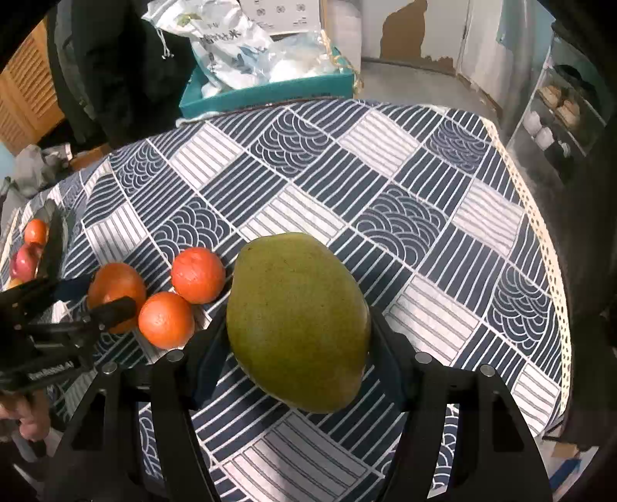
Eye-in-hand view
**Determine whether point <287, 428> is positioned at a distance of less than 2.3 inches from the camera. (Y/N)**
N

**What's the distance to point <462, 173> from the camera position? [inches] Reply in plain English.**
It's 8.3 inches away.

**How far apart, point to point, are point <176, 360> and point <167, 165>? [inches] Reply in plain English.**
It comes to 10.5 inches.

**Point <221, 75> is further than point <387, 343> by how much? [inches] Reply in plain English.**
11.9 inches farther.

**how far between point <287, 428> and point <221, 75>
[inches] Reply in plain English.**
approx 22.7 inches

**From this vantage point, how far off is point <176, 360>? [inches] Reply in plain English.**
About 2.8 inches.

